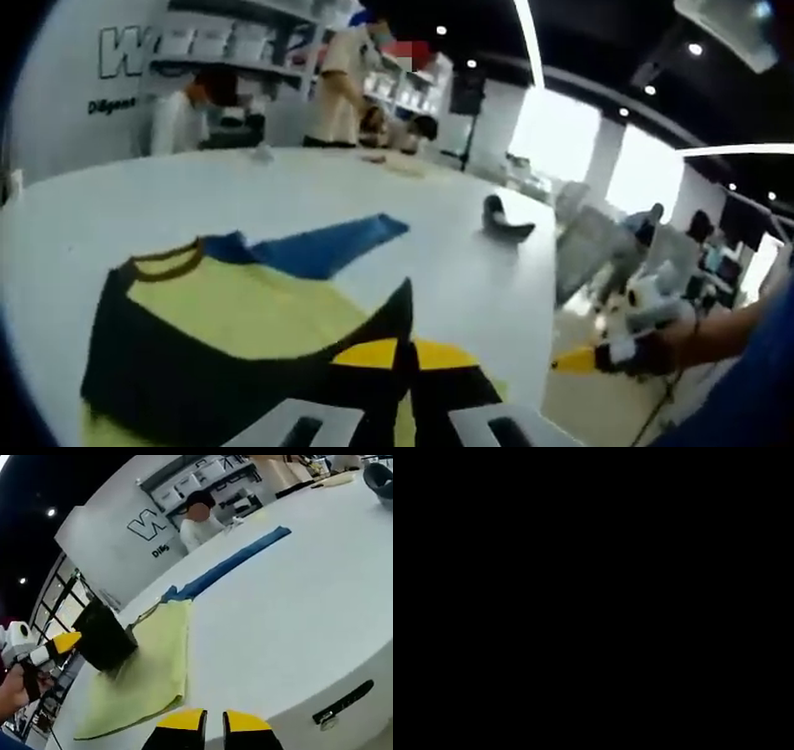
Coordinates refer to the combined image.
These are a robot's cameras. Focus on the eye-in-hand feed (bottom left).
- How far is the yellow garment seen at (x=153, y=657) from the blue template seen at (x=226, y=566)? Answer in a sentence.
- In the real scene, the yellow garment seen at (x=153, y=657) and the blue template seen at (x=226, y=566) are separated by 0.27 metres, point to point.
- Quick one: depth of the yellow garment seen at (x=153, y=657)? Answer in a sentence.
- The distance between the camera and the yellow garment seen at (x=153, y=657) comes out to 0.32 metres.
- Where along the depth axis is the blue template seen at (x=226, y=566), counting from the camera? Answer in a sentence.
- The blue template seen at (x=226, y=566) is at a depth of 0.44 metres.
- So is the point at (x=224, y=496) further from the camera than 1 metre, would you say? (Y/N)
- Y.
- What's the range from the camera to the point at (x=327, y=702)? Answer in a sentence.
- The distance from the camera to the point at (x=327, y=702) is 0.10 metres.
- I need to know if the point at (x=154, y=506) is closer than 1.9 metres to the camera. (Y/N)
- N.
